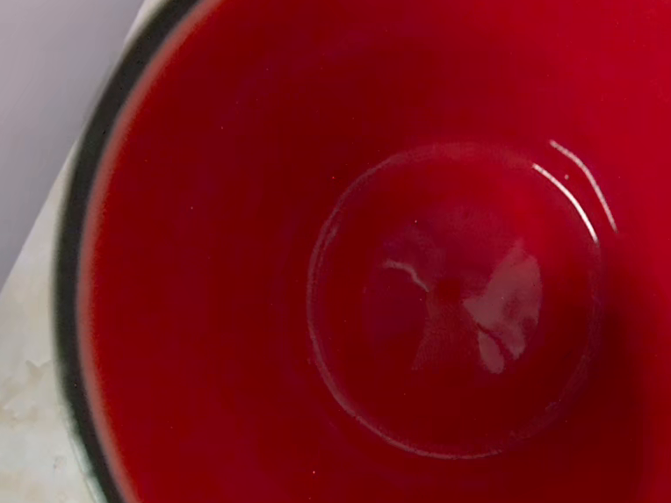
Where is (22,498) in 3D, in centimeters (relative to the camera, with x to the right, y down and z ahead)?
(-15.7, 12.1, 33.5)

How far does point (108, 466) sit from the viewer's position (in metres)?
0.067

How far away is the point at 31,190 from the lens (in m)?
0.499

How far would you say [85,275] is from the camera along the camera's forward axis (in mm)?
72

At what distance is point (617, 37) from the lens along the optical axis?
0.249 feet

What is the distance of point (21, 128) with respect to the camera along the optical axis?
0.486 metres

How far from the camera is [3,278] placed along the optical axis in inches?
19.74

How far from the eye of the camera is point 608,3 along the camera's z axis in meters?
0.073

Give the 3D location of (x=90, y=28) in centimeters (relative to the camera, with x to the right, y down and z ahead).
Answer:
(-16.6, -14.4, 49.6)

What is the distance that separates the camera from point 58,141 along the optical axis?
0.501 m

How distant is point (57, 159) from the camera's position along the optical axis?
50.3cm

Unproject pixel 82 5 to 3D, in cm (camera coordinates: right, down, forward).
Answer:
(-16.8, -15.6, 49.0)
